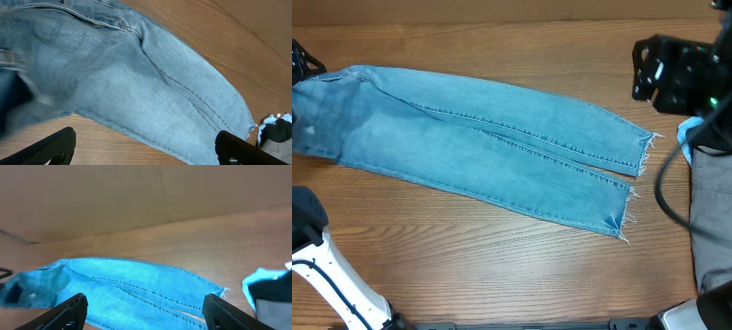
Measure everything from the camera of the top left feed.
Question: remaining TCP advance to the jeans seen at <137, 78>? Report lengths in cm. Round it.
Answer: Approximately 26 centimeters

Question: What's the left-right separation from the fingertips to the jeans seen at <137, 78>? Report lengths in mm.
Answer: 22 millimeters to the left

